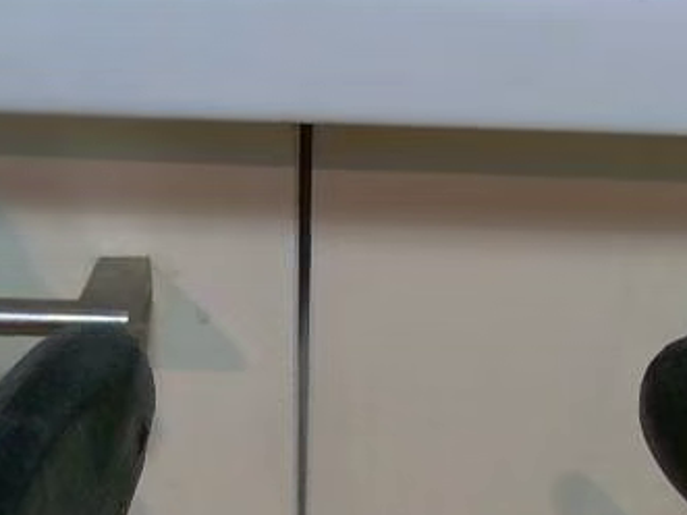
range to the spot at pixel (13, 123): 214mm.
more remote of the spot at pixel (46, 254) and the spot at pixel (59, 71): The spot at pixel (46, 254).
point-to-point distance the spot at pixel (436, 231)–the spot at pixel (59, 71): 106mm.
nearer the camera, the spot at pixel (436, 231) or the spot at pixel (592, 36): The spot at pixel (592, 36).
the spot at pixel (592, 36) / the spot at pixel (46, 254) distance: 153mm.
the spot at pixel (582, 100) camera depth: 205mm.
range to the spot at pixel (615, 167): 226mm.
